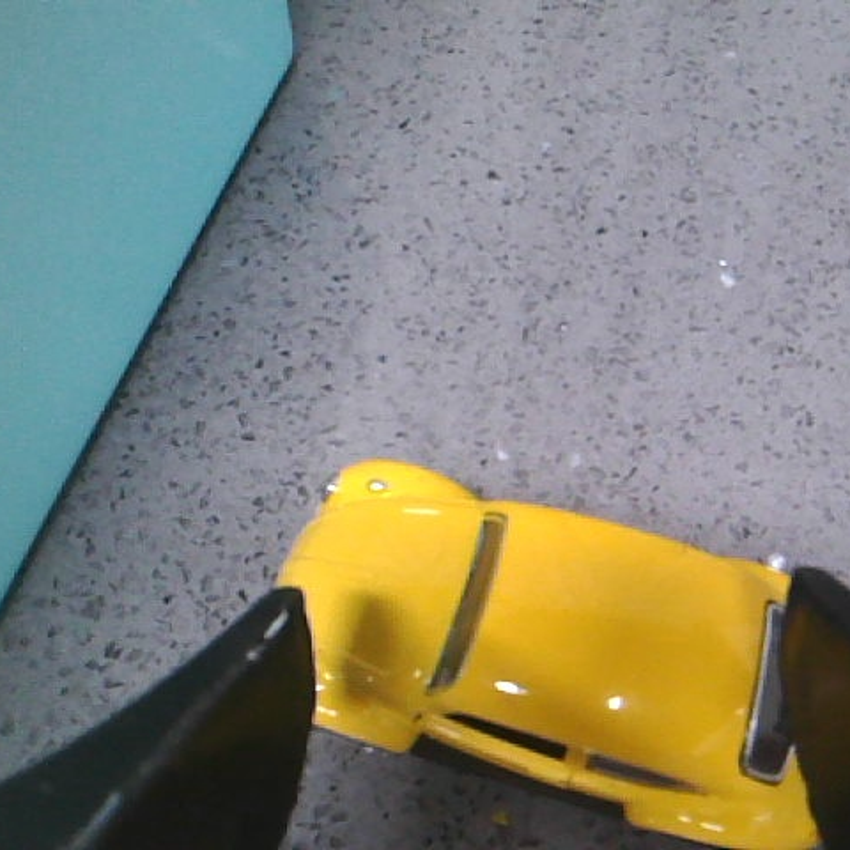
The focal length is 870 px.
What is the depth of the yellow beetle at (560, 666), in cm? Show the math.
True size ≈ 4.1 cm
Endpoints: (529, 776), (602, 521)
Apparent size = √((602 - 529)² + (776 - 521)²) = 265 px
Depth = focal length · true size / apparent size = 870 · 4.1 / 265 = 13.5 cm
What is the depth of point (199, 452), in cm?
18.1
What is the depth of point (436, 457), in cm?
18.3
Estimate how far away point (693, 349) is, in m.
0.20
